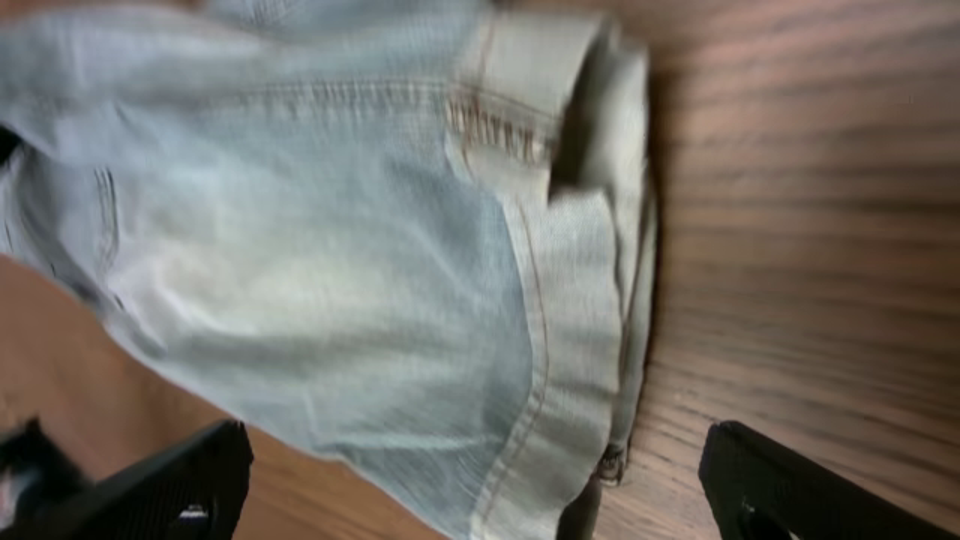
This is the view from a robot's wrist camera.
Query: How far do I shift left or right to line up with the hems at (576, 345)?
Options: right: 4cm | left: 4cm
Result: right: 4cm
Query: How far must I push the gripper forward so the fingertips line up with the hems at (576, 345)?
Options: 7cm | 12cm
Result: 7cm
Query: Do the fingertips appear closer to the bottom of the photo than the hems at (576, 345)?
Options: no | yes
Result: yes
